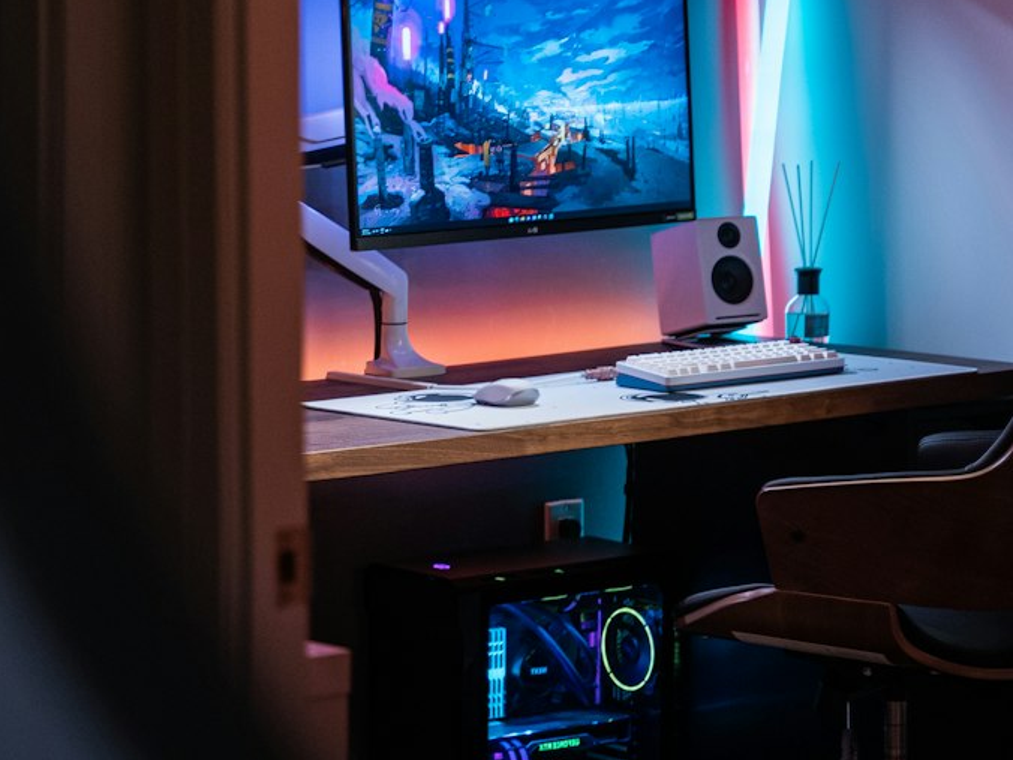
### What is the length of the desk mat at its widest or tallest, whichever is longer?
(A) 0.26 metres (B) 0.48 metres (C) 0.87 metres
C

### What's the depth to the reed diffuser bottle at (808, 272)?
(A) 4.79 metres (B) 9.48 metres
A

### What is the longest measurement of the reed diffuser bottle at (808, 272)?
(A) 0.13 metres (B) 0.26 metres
B

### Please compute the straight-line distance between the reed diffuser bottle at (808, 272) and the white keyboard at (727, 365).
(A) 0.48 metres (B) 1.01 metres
A

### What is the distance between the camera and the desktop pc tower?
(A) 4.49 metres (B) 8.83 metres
A

